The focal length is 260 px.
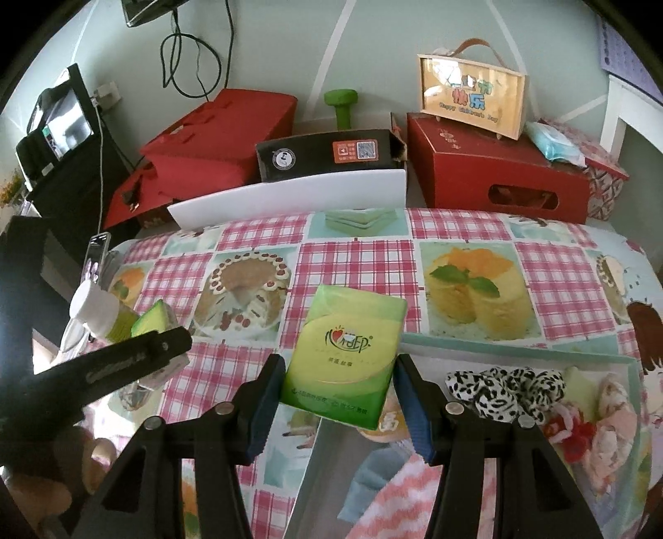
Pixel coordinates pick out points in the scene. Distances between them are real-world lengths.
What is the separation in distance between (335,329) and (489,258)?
204 mm

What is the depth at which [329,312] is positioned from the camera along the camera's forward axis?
0.389 ft

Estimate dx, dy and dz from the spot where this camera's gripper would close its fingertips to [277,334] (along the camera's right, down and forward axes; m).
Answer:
(-0.054, 0.002, 0.094)

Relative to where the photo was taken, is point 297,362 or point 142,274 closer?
point 297,362

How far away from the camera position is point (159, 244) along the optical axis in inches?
13.62

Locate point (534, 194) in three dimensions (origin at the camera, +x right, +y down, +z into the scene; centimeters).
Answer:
(32.2, -15.8, 29.8)

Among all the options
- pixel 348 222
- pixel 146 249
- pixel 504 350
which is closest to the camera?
pixel 504 350

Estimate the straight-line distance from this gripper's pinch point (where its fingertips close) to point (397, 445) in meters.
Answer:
0.07

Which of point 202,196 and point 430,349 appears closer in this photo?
point 430,349

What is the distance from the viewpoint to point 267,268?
0.27 m

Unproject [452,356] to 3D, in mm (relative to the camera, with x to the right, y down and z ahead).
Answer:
(88, 49, 175)

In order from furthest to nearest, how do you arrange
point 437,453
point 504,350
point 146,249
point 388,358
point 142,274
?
1. point 146,249
2. point 142,274
3. point 504,350
4. point 388,358
5. point 437,453

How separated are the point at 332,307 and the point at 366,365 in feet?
0.10

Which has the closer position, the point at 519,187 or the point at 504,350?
the point at 504,350

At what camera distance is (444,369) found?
0.18 meters

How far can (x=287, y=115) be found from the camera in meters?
0.39

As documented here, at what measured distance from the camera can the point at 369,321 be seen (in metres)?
0.11

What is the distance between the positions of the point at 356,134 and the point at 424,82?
0.24m

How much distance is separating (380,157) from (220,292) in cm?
26.0

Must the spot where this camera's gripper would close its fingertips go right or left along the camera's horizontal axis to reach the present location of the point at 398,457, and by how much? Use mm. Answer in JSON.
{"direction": "right", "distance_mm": 36}

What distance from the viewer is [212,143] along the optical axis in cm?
31.6

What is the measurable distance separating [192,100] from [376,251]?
625 millimetres

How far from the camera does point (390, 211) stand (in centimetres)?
29.0

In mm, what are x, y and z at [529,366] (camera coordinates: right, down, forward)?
(157, 60, 156)

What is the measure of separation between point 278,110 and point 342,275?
373 millimetres

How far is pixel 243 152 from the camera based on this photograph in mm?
309

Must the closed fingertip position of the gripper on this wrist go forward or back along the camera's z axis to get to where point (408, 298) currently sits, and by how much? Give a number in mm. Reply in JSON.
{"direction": "forward", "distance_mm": 93}
